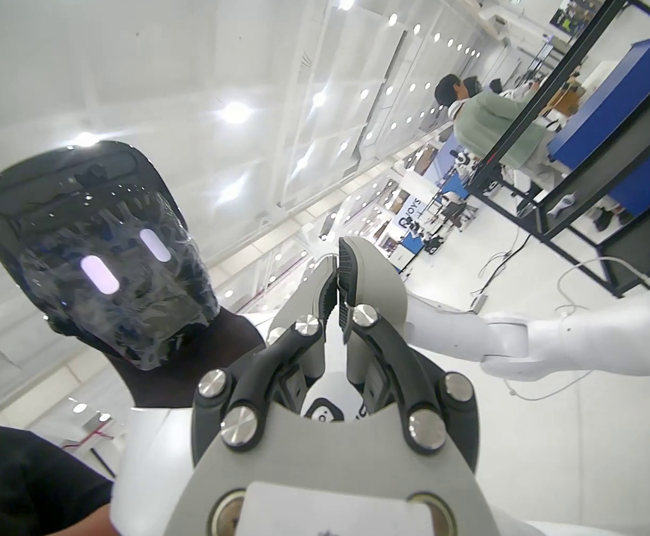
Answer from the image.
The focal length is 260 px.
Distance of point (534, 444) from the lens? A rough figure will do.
roughly 47 inches
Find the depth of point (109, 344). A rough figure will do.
roughly 9 inches
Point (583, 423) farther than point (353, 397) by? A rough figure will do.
roughly 32 inches
